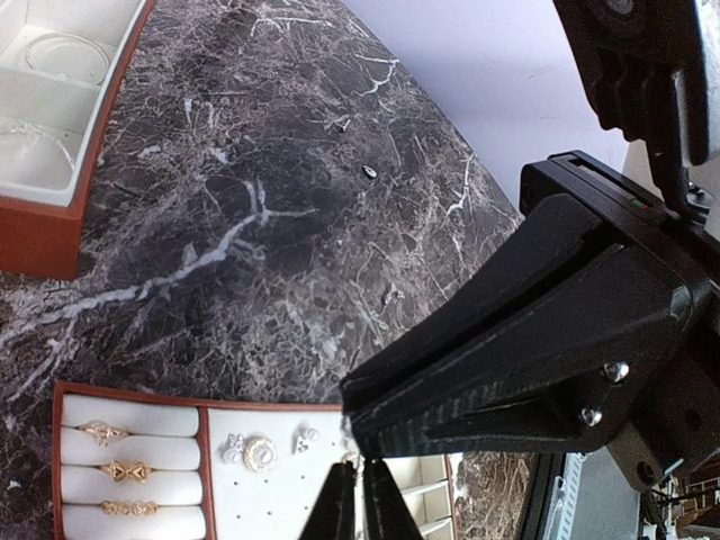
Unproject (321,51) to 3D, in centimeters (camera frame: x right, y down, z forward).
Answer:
(-3.1, -23.6, 36.6)

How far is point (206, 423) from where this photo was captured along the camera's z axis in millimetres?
140

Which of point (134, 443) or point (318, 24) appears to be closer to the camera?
point (134, 443)

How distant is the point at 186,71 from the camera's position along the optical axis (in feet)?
0.77

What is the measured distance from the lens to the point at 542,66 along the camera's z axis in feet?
1.54

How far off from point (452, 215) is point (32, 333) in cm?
37.5

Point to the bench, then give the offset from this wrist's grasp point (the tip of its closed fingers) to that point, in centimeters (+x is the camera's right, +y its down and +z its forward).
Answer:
[282, 113], offset (-5.5, -17.9, 19.0)

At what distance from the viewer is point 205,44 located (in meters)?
0.26

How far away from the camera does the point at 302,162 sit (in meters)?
0.27

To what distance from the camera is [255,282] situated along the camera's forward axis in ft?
0.69

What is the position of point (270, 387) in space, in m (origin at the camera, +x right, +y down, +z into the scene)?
(-0.041, 0.059, 0.190)

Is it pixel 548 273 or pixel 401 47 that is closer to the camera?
pixel 548 273

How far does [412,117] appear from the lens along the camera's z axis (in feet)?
1.43

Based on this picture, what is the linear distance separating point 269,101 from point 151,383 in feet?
0.73

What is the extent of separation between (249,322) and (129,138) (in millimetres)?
126

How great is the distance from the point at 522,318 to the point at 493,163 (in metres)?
0.57

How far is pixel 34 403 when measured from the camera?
113mm
